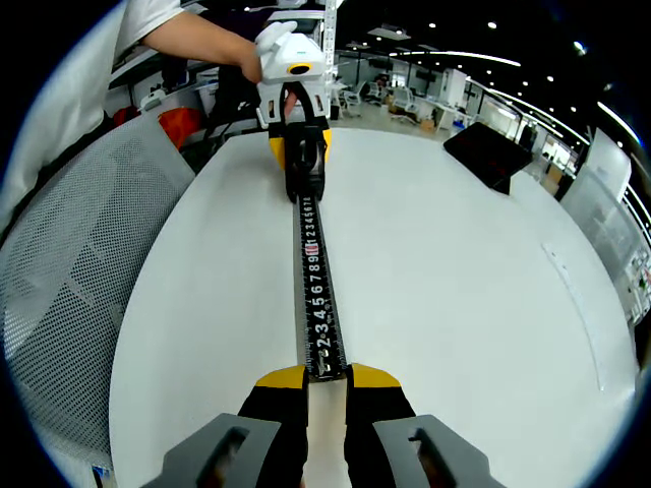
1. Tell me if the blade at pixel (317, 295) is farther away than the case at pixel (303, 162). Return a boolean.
false
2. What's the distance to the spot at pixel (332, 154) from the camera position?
~356 mm
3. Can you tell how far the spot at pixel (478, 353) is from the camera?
~132 mm
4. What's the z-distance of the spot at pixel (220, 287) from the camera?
~163 mm
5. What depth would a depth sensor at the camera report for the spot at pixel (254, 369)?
~123 mm
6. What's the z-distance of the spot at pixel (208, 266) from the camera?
~176 mm
